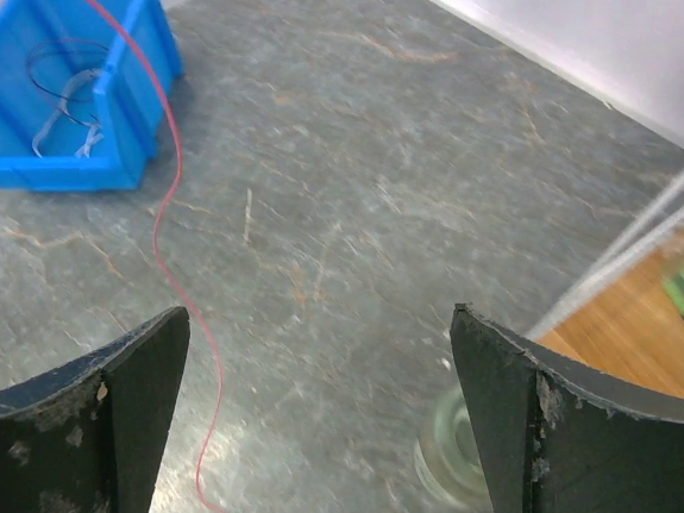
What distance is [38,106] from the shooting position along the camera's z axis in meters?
0.507

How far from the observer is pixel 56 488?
0.243 feet

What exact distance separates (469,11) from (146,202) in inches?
18.73

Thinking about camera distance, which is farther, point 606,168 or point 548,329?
point 606,168

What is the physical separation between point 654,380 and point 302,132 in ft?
1.298

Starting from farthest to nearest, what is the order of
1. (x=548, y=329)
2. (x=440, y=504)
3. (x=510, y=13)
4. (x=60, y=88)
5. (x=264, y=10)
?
(x=264, y=10), (x=510, y=13), (x=60, y=88), (x=548, y=329), (x=440, y=504)

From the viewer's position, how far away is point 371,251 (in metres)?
0.433

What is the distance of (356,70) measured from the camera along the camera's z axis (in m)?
0.565

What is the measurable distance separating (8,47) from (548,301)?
58.3 centimetres

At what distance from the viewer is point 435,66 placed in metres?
0.565

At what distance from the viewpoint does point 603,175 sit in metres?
0.473

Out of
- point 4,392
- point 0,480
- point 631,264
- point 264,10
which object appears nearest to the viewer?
point 0,480

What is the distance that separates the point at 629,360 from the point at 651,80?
32.3 centimetres

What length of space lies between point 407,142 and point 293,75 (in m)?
0.173

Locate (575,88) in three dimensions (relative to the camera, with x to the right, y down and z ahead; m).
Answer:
(0.266, -0.191, 0.539)

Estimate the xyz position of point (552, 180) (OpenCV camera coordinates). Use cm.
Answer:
(21.0, -7.6, 47.1)

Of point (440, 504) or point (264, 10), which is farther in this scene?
point (264, 10)

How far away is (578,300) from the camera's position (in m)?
0.400

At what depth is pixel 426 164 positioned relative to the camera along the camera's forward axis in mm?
486

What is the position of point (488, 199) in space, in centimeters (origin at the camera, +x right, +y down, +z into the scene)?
(14.3, -5.6, 46.1)

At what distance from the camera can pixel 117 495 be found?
96 mm

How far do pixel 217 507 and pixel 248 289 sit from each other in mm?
176

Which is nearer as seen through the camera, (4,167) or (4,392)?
(4,392)
